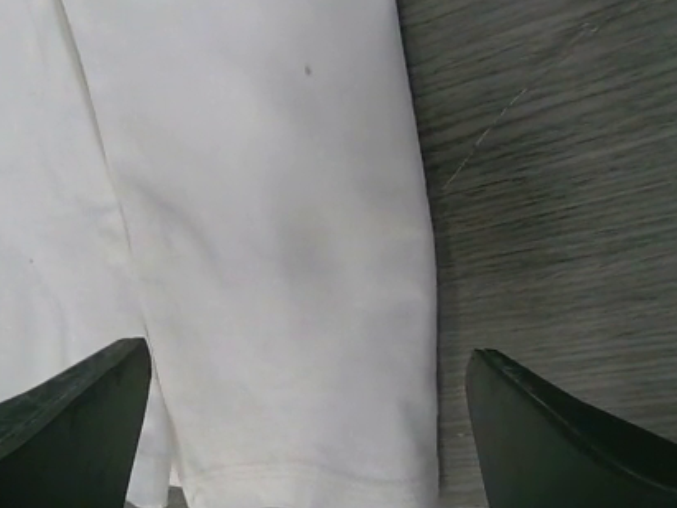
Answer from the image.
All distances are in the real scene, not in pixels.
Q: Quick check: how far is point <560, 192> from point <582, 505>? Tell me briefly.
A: Roughly 0.120 m in a straight line.
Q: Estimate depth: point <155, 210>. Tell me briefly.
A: Somewhere near 0.229 m.
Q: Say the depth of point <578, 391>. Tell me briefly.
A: That's 0.205 m.
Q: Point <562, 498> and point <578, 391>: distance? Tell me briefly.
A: Around 0.121 m.
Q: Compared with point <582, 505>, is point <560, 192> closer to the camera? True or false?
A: false
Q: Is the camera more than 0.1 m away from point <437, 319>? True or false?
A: true
